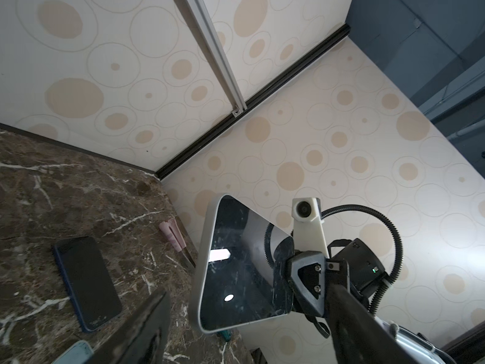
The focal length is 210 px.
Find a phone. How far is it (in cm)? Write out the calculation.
Position in the image: (91, 291)
Opposite edges: (70, 238), (104, 323)
Size in the image = sqrt((104 - 70)^2 + (323 - 238)^2) = 92 px
True size ≈ 14.4 cm
Distance from the camera = focal length * true size / size in the image = 210 * 14.4 / 92 = 32.9 cm
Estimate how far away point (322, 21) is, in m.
0.715
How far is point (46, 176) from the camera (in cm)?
39.5
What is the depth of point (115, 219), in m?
0.487
